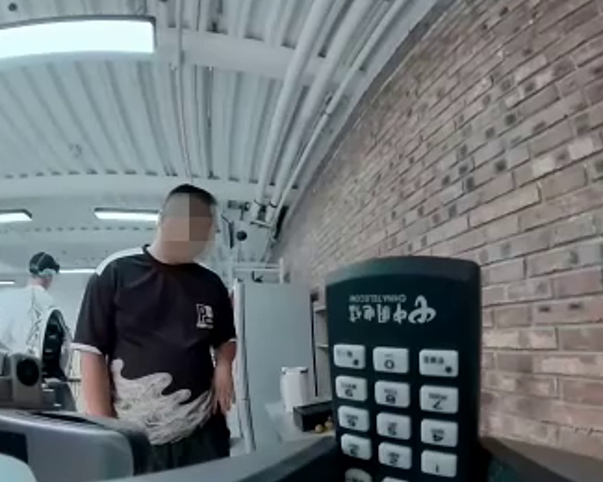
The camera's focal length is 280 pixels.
Input: distance camera the remote at pixel [399, 445]
(Unit: mm) Roughly is fine. Leave out the unit.
Output: 68
Input: What is the direct line distance between the surface at [307, 288] and the remote at pixel [399, 445]? (Unit: mm) Roughly is fine. Leave out the unit.
Output: 2115
Input: Which sits closer to the camera, the surface at [373, 206] or the surface at [488, 423], in this frame?
Output: surface at [488, 423]
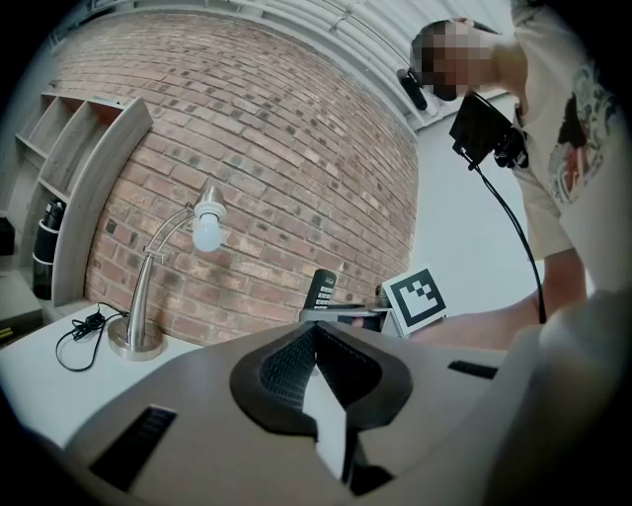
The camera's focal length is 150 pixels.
Input: distance camera the surface at [444, 165]
(Unit: mm) Roughly is fine. Leave out the unit.
Output: 839
Input: What is the direct line distance between the remote at pixel [322, 289] and the surface at [383, 232]? (Unit: mm) Roughly is fine. Leave out the unit.
Output: 627
Input: Which sits closer to the camera, the surface at [375, 342] or the remote at pixel [322, 289], in this frame?
Output: surface at [375, 342]
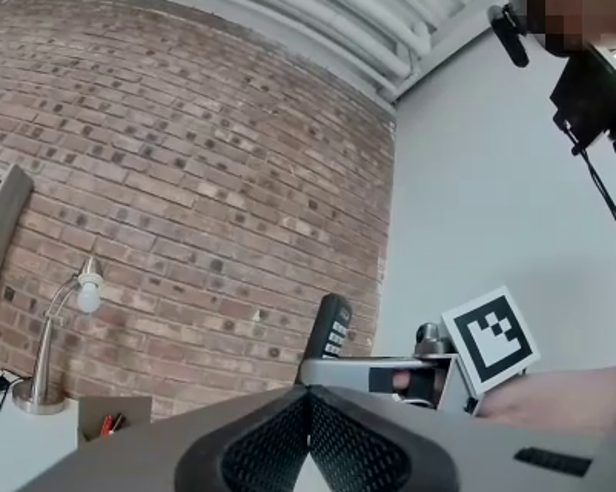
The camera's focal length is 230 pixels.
Input: distance camera the surface at [306, 271]
(Unit: mm) Roughly is fine. Leave out the unit.
Output: 858
Input: What is the direct line distance between the surface at [202, 212] and the remote at pixel [331, 328]? (Unit: mm) Roughly is fine. Leave out the unit.
Output: 671
Input: Which sits closer to the camera, the remote at pixel [331, 328] or the surface at [202, 212], in this frame?
Output: remote at pixel [331, 328]
